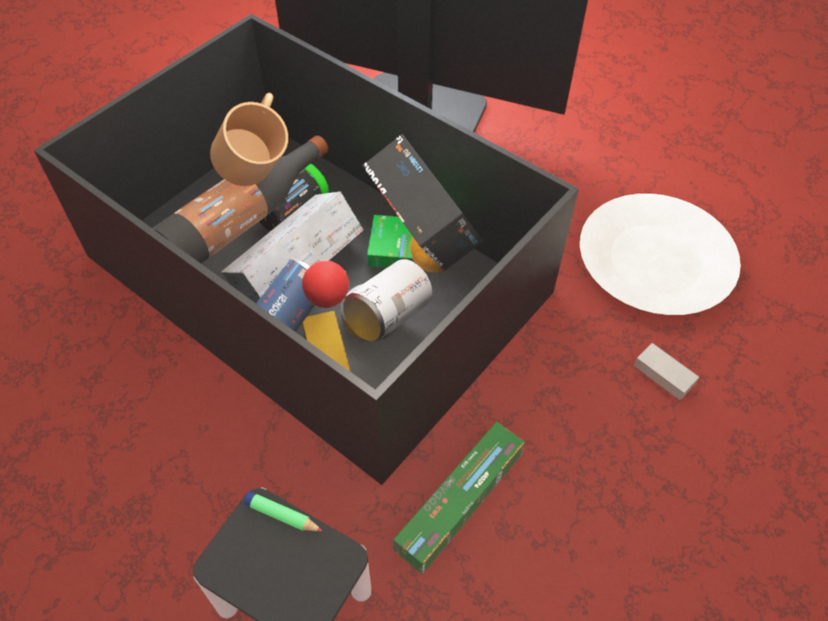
The spot at <145, 339> has a depth from the camera of 114 centimetres.
The box at <295, 240> sits 113 centimetres from the camera.
The distance between the lens and the block at <665, 371> is 109 centimetres.
The plate at <660, 254> is at a depth of 124 centimetres.
Looking through the camera, the monitor at <451, 48> is about 129 centimetres away.
The estimated depth of the spot at <386, 103> from the camera is 115 centimetres.
The block at <665, 371> and the plate at <660, 254> sit about 23 centimetres from each other.
From the lens, the spot at <528, 31> is about 122 centimetres away.
